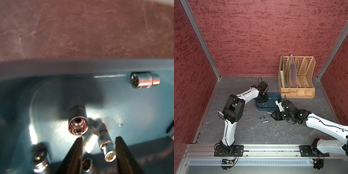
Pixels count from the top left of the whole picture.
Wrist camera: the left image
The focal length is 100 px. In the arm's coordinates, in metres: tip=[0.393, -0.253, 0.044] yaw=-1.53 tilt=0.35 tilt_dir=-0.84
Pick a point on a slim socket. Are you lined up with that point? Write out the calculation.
Slim socket: at (107, 149)
Going straight down, the gripper lands at: (92, 124)
Offset right in the image: about 0.010 m
Offset up in the image: about -0.014 m
Image right, in the arm's axes = (cos(yaw), sin(yaw)) = (cos(-1.53), sin(-1.53)) = (0.041, -0.999)
Image up, in the arm's axes = (-sin(yaw), cos(yaw)) = (0.999, 0.041)
Move = offset right * image right + offset up * image up = 0.010 * (0.041, -0.999) + (-0.014) * (0.999, 0.041) = (-0.014, -0.011) m
Target = tip + move = (0.393, -0.253) + (-0.014, -0.011) = (0.379, -0.264) m
Length of the move = sqrt((-0.014)^2 + (-0.011)^2) = 0.018 m
Lined up (within 0.02 m)? 0.018 < 0.02, so yes
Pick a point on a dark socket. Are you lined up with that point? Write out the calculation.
Dark socket: at (78, 122)
Going straight down, the gripper lands at: (92, 124)
Offset right in the image: about -0.018 m
Offset up in the image: about 0.018 m
Image right, in the arm's axes = (cos(yaw), sin(yaw)) = (cos(-1.53), sin(-1.53)) = (0.041, -0.999)
Image up, in the arm's axes = (-sin(yaw), cos(yaw)) = (0.999, 0.041)
Move = offset right * image right + offset up * image up = -0.018 * (0.041, -0.999) + 0.018 * (0.999, 0.041) = (0.017, 0.019) m
Target = tip + move = (0.393, -0.253) + (0.017, 0.019) = (0.410, -0.234) m
Length of the move = sqrt(0.017^2 + 0.019^2) = 0.025 m
Lined up (within 0.02 m)? 0.025 >= 0.02, so no
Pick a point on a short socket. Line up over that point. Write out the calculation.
Short socket: at (145, 79)
Going straight down, the gripper lands at: (92, 124)
Offset right in the image: about 0.057 m
Offset up in the image: about 0.052 m
Image right, in the arm's axes = (cos(yaw), sin(yaw)) = (cos(-1.53), sin(-1.53)) = (0.041, -0.999)
Image up, in the arm's axes = (-sin(yaw), cos(yaw)) = (0.999, 0.041)
Move = offset right * image right + offset up * image up = 0.057 * (0.041, -0.999) + 0.052 * (0.999, 0.041) = (0.054, -0.055) m
Target = tip + move = (0.393, -0.253) + (0.054, -0.055) = (0.447, -0.308) m
Length of the move = sqrt(0.054^2 + (-0.055)^2) = 0.077 m
Already lined up (within 0.02 m)? 0.077 >= 0.02, so no
